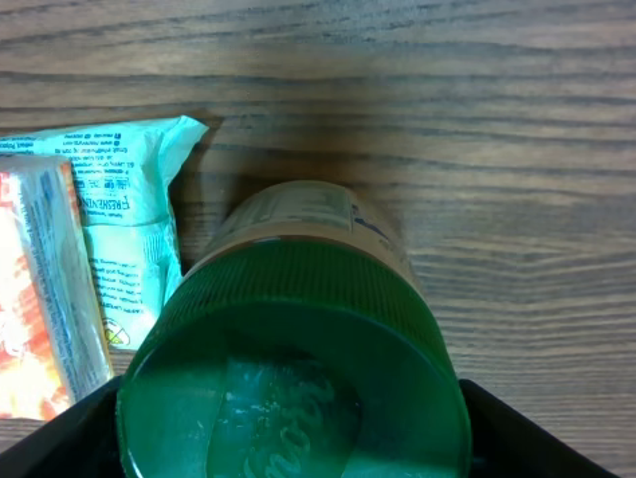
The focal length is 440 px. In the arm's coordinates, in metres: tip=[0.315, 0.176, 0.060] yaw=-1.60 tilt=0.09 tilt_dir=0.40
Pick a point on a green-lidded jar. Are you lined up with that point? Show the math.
Green-lidded jar: at (291, 387)
Where the gripper would land: (297, 399)
Offset right in the picture ≈ 0.000 m
Offset up in the picture ≈ 0.016 m
Picture right, in the arm's axes = (cos(yaw), sin(yaw)) = (cos(-1.60), sin(-1.60)) = (-0.029, -1.000)
Picture up, in the arm's axes = (-sin(yaw), cos(yaw)) = (1.000, -0.029)
Move = offset right × picture right + offset up × picture up = 0.000 × (-0.029, -1.000) + 0.016 × (1.000, -0.029) = (0.016, 0.000) m
Target = tip + move = (0.315, 0.176) + (0.016, 0.000) = (0.331, 0.176) m
Length of the move = √(0.016² + 0.000²) = 0.016 m
Lined up (within 0.02 m)? 0.016 < 0.02, so yes
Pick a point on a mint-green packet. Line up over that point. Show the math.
Mint-green packet: at (128, 156)
Where the gripper would land: (297, 399)
Offset right in the picture ≈ -0.050 m
Offset up in the picture ≈ 0.046 m
Picture right, in the arm's axes = (cos(yaw), sin(yaw)) = (cos(-1.60), sin(-1.60)) = (-0.029, -1.000)
Picture up, in the arm's axes = (-sin(yaw), cos(yaw)) = (1.000, -0.029)
Move = offset right × picture right + offset up × picture up = -0.050 × (-0.029, -1.000) + 0.046 × (1.000, -0.029) = (0.047, 0.049) m
Target = tip + move = (0.315, 0.176) + (0.047, 0.049) = (0.362, 0.225) m
Length of the move = √(0.047² + 0.049²) = 0.068 m
Lined up before moving (within 0.02 m)? 0.068 ≥ 0.02, so no
